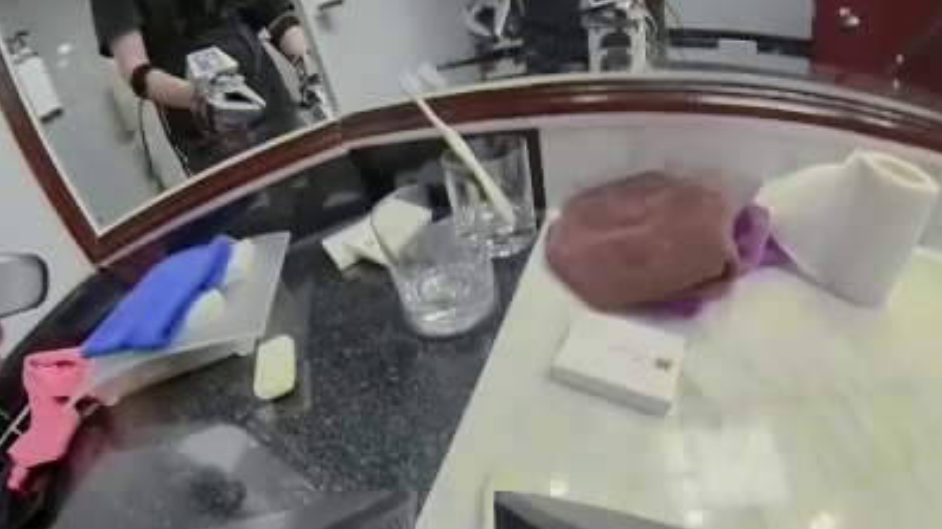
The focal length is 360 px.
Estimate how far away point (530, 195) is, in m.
0.316
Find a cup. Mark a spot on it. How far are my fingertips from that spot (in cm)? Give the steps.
Where the fingertips would meet: at (436, 481), depth ≈ 10.7 cm
Cup: at (437, 262), depth ≈ 23.6 cm
Ahead = object depth - fingertip depth = 23.6 - 10.7 = 12.9 cm
Right of the fingertips ≈ -0.7 cm
Down from the fingertips ≈ -8.7 cm
Distance = √(ahead² + right² + down²) = √(12.9² + (-0.7)² + (-8.7)²) = 15.6 cm
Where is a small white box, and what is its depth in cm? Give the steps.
Location: (627, 361)
Opposite edges: (565, 341), (678, 379)
Apparent span = √((678 - 565)² + (379 - 341)²) = 119 px
Physical span ≈ 7.1 cm
Distance from the camera = focal length × physical span / apparent span = 360 × 7.1 / 119 = 21.5 cm
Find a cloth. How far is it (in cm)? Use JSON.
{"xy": [148, 321], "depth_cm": 25.9}
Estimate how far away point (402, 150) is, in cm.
38.8
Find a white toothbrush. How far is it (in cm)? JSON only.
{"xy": [411, 84], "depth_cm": 31.3}
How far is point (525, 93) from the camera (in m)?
0.297
